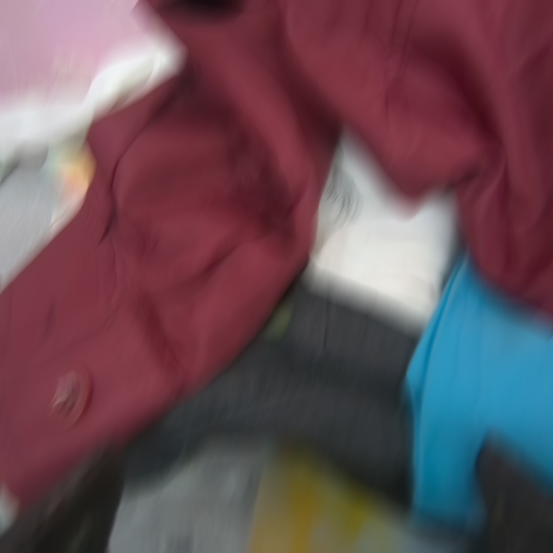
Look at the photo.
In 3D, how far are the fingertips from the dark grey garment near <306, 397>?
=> 25 millimetres
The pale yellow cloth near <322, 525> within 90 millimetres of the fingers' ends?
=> yes
